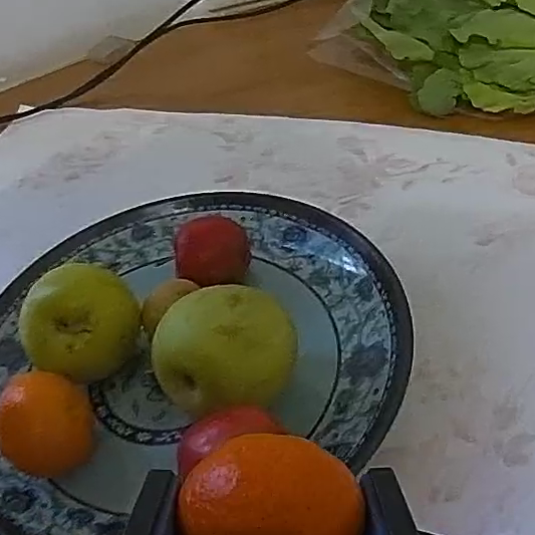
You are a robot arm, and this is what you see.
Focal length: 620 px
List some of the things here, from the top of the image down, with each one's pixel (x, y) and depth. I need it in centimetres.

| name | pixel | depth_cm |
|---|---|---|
| green apple | [160, 300] | 21.7 |
| green apple | [80, 322] | 20.1 |
| green apple | [218, 347] | 18.2 |

